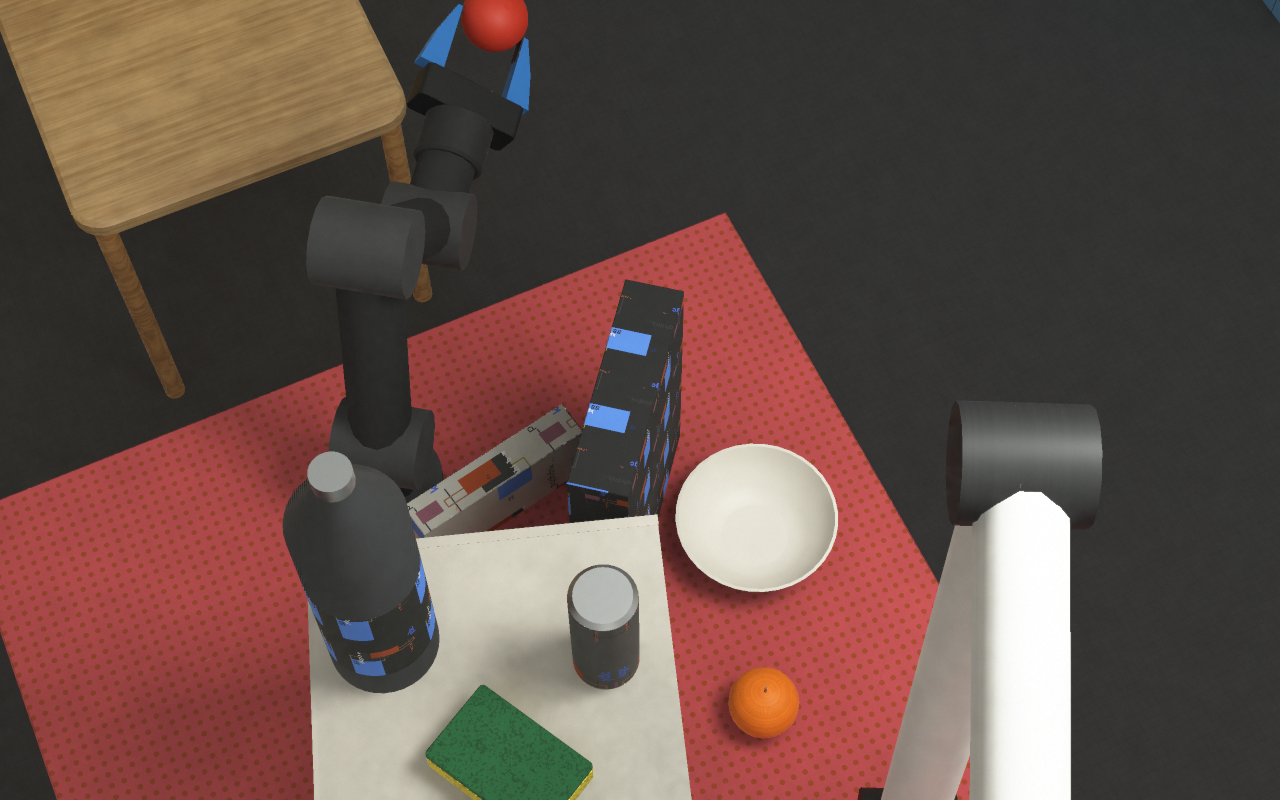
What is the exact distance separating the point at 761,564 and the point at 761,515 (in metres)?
0.052

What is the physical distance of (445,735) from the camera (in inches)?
61.26

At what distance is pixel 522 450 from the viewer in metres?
1.934

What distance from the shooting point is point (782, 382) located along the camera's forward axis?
2.063 meters

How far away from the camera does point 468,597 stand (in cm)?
163.9

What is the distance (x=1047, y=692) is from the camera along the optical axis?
45.41 inches

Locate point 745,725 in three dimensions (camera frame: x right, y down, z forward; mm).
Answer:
(96, 297, 1853)

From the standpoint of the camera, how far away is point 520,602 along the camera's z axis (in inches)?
64.45

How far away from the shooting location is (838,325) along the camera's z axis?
2945 millimetres

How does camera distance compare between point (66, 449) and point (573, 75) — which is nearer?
point (66, 449)

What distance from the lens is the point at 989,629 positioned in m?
1.171

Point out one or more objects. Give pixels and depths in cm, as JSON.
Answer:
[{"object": "box", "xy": [632, 410], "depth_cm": 172.9}, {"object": "bottle", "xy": [362, 573], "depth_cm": 139.6}]

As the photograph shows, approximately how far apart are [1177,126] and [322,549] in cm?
207.6

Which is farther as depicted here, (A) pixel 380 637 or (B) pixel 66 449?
(B) pixel 66 449

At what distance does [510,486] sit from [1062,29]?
162.7cm

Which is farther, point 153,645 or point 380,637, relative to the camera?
point 153,645

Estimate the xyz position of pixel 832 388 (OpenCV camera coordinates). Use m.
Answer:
(0.274, -0.016, 2.897)

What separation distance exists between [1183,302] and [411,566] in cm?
180.4
